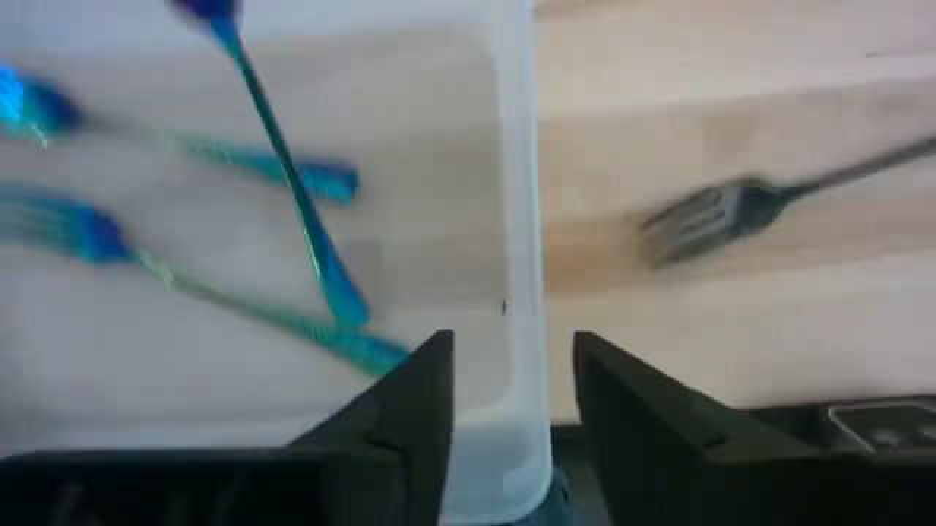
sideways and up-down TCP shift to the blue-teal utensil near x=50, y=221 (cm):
left by 21, then up by 0
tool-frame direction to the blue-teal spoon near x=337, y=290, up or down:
down
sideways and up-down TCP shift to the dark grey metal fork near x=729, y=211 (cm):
right by 10, then up by 1
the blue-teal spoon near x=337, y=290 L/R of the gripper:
left
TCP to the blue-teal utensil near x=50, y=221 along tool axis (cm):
11
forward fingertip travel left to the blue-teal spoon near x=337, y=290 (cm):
11
